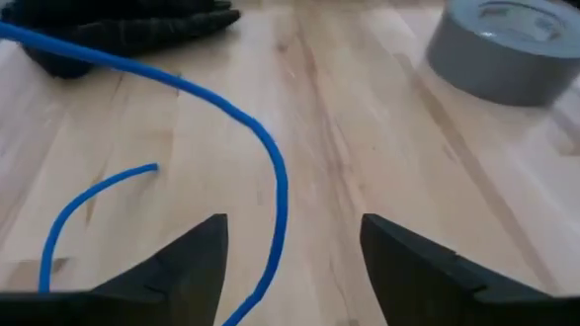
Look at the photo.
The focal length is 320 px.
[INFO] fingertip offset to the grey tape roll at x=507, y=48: 19 centimetres right, 6 centimetres up, 19 centimetres forward.
